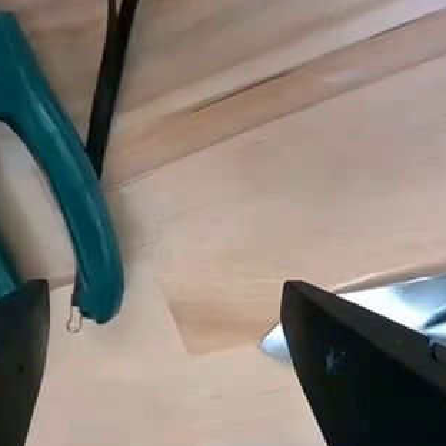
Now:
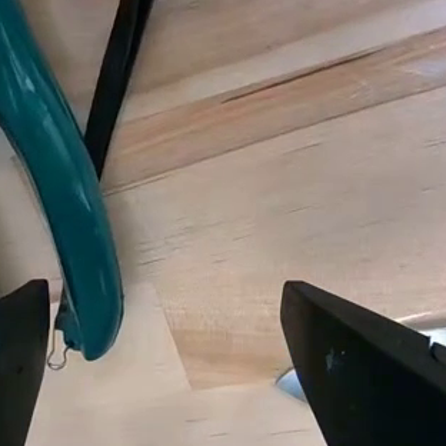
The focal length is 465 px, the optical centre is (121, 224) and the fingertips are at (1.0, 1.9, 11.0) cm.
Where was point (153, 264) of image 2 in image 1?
[149, 245]
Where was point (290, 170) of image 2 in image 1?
[247, 162]
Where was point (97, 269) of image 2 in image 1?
[103, 254]
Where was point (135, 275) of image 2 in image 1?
[135, 256]
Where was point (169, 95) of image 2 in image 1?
[147, 110]
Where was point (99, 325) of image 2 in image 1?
[105, 300]
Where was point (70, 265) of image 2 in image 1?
[81, 252]
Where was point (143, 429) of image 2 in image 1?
[150, 394]
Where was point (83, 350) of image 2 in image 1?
[96, 319]
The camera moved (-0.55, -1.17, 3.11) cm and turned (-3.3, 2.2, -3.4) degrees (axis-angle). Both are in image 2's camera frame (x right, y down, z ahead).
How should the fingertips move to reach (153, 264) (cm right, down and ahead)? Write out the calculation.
Same point in image 1: (149, 245)
Lens distortion: small
Corrected for the turn = (149, 245) rotated by (3.3, -2.2, 3.4) degrees = (131, 219)
Shift in y = 219 − 264 = -45 px
Pixels from centre = 219 − 224 = -5 px
Depth = (focal length × move down − pixels from centre × move ahead) / shift = (465 × (-1.17) − (-5) × 3.11) / (-45) = (-544.05 − (-15.55)) / (-45) = -528.5 / (-45) = 11.7 cm
Right of the camera = (x − centre x) × depth / focal length = (153 − 121) × 11.7 / 465 = 0.8 cm
Down from the camera = (y − centre y) × depth / focal length = (264 − 224) × 11.7 / 465 = 1.0 cm
From the fingertips = (right, down, depth) − fingertips = (0.8, 1.0, 11.7) − (1.0, 1.9, 11.0) = (-0.2, -0.9, 0.7) cm
Between the fingers? maybe
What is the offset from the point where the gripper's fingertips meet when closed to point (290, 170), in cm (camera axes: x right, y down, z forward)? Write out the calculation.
Same point in image 1: (247, 162)
Lens distortion: small
Corrected for the turn = (247, 162) rotated by (3.3, -2.2, 3.4) degrees = (233, 142)
Shift in x = 233 − 290 = -57 px
Pixels from centre = 233 − 121 = 112 px
Depth = (focal length × move right − pixels from centre × move ahead) / shift = (465 × (-0.55) − 112 × 3.11) / (-57) = (-255.75 − 348.32) / (-57) = -604.07 / (-57) = 10.6 cm
Right of the camera = (x − centre x) × depth / focal length = (290 − 121) × 10.6 / 465 = 3.9 cm
Down from the camera = (y − centre y) × depth / focal length = (170 − 224) × 10.6 / 465 = -1.2 cm
From the fingertips = (right, down, depth) − fingertips = (3.9, -1.2, 10.6) − (1.0, 1.9, 11.0) = (2.9, -3.1, -0.4) cm
Between the fingers? no
